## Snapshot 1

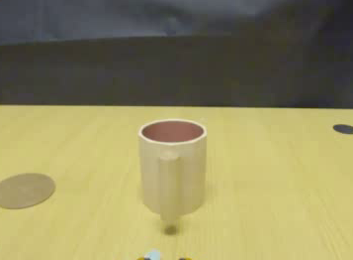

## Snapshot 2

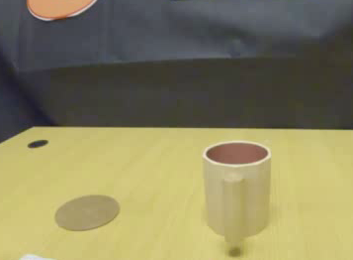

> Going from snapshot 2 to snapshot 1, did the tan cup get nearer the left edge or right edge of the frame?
left edge
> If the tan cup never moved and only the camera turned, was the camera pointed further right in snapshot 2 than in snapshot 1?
no
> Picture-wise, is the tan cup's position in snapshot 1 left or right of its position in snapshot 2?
left
